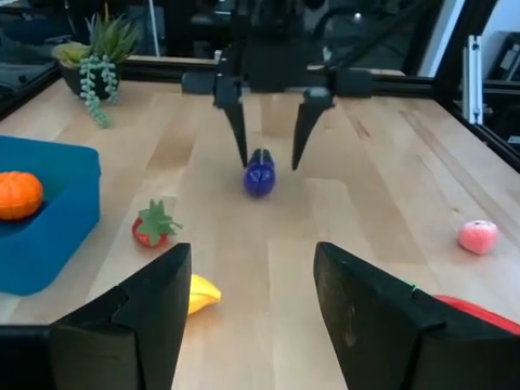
Question: Teleop here, how wide is the purple eggplant so I can set the jaws?
Options: 0.7 inches | 1.2 inches
Answer: 1.2 inches

Question: If I'm looking through this camera, how far away is the small strawberry at (154, 225)?
Options: 2.7 inches | 5.6 inches | 1.3 inches | 11.7 inches
Answer: 11.7 inches

Question: Work out how far the purple eggplant is from the camera's viewpoint.
Options: 6.5 inches | 14.2 inches
Answer: 14.2 inches

Question: What does the purple eggplant measure lengthwise?
Options: 3.4 inches | 1.3 inches | 2.1 inches
Answer: 2.1 inches

